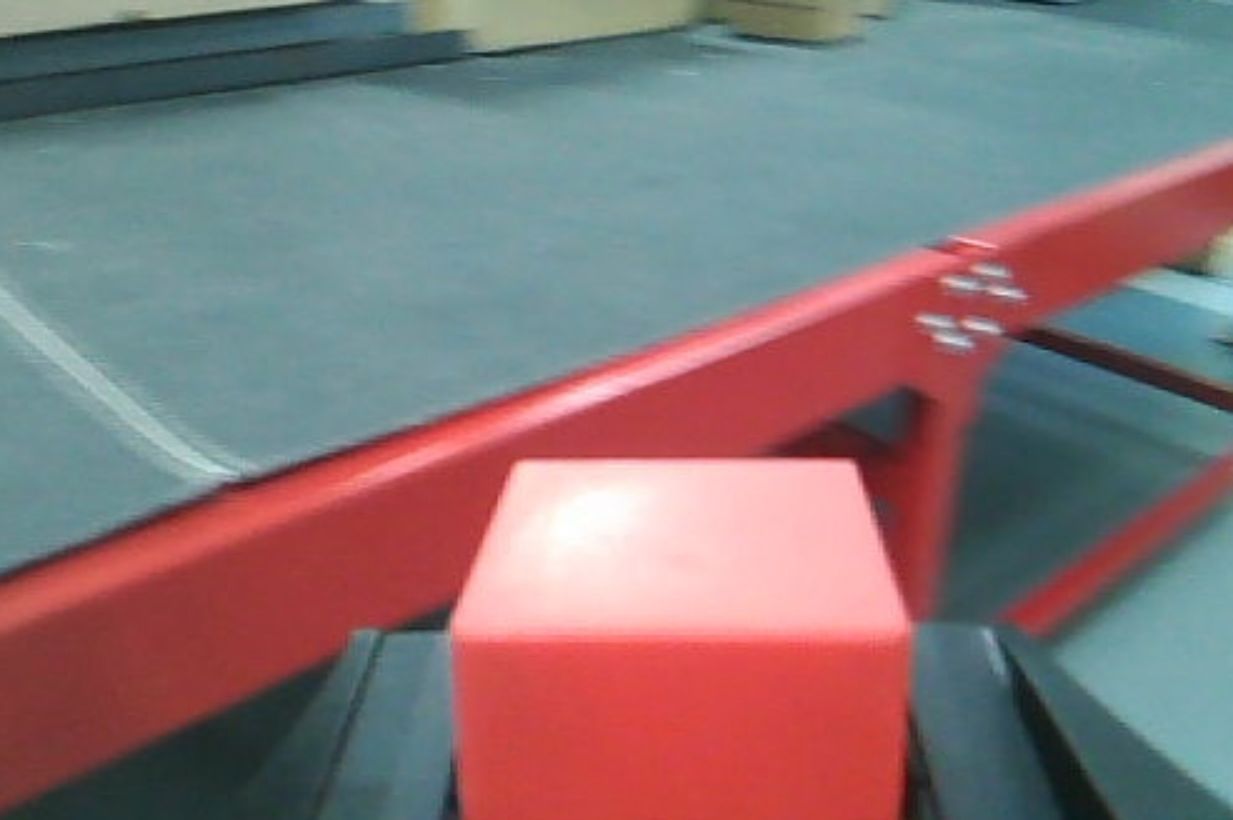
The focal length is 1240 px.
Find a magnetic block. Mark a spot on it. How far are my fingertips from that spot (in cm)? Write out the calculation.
Where the fingertips would meet: at (672, 681), depth ≈ 12.0 cm
Magnetic block: at (681, 731), depth ≈ 9.4 cm
Forward = object depth − fingertip depth = 9.4 − 12.0 = -2.6 cm
Right of the fingertips ≈ 0.1 cm
Down from the fingertips ≈ -0.3 cm
Distance = √(forward² + right² + down²) = √((-2.6)² + 0.1² + (-0.3)²) = 2.6 cm
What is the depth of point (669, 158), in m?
1.22
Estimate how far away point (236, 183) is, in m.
1.11
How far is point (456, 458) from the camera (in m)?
0.68
